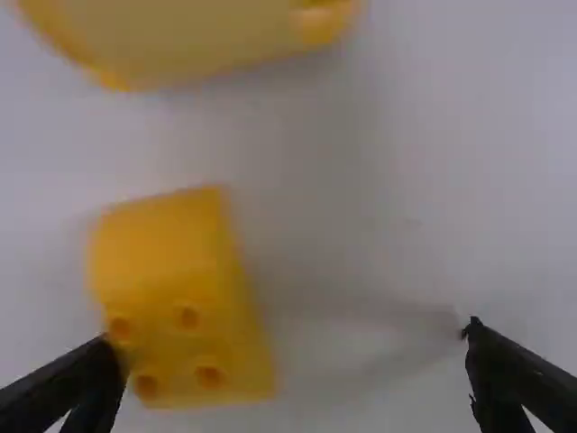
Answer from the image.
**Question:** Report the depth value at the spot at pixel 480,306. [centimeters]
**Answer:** 9.8 cm from the camera.

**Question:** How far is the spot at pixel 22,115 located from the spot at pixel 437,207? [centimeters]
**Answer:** Somewhere around 11.2 cm.

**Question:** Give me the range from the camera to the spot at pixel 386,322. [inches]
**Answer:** Roughly 4.0 in.

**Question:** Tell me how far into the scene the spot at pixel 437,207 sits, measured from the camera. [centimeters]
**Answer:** I'd say 9.0 cm.

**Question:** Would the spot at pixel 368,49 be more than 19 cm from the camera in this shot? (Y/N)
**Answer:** N.

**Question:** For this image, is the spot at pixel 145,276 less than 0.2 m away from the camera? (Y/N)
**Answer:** Y.

